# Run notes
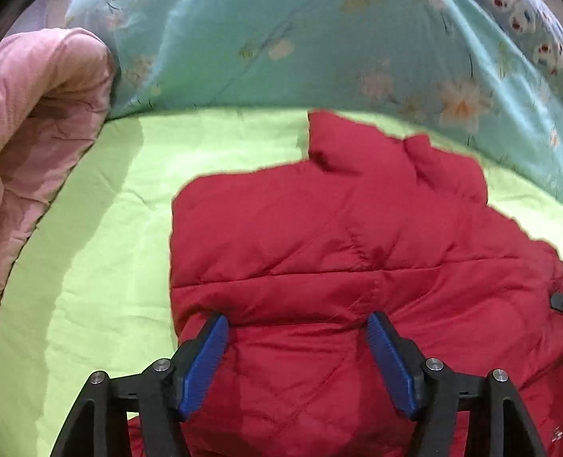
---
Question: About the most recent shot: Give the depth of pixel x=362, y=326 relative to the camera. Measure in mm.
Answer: 133 mm.

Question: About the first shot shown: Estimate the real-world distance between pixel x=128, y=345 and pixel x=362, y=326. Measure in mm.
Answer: 179 mm.

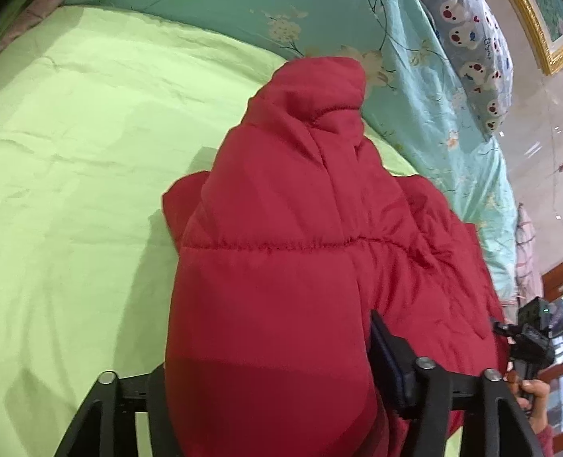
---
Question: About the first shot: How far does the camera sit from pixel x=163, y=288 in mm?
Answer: 187 mm.

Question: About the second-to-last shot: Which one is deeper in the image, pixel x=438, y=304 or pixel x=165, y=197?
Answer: Pixel x=165, y=197.

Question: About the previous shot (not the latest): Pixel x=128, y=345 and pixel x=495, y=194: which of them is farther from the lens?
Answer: Pixel x=495, y=194.

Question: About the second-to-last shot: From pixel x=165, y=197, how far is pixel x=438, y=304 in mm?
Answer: 254 mm.

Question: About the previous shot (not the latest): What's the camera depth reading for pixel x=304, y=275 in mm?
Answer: 130 mm.

